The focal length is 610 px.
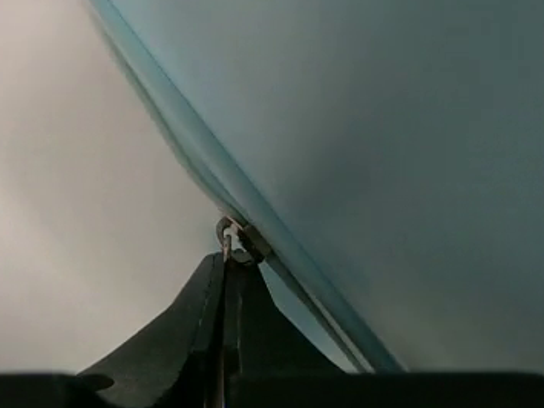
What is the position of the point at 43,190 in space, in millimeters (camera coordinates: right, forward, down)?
(-100, 263, -6)

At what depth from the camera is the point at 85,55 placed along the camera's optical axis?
26.7 centimetres

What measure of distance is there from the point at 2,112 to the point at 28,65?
0.080 ft

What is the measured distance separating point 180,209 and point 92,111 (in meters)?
0.06

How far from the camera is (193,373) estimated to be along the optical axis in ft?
0.26

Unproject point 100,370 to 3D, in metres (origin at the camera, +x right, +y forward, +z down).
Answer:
(-0.023, 0.080, 0.022)

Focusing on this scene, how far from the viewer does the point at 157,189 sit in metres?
0.26

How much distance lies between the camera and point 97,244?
0.853 feet

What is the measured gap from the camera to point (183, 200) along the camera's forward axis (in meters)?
0.26

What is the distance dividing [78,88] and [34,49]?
0.03 metres

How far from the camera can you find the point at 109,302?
25.8cm

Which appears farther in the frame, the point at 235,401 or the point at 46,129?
the point at 46,129

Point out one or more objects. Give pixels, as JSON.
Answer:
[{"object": "shell", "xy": [448, 45]}]

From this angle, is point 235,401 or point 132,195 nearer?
point 235,401

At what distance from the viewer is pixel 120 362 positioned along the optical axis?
0.08 metres

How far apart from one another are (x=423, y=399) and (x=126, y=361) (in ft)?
0.19

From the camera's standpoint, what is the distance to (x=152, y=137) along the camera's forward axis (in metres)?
0.26
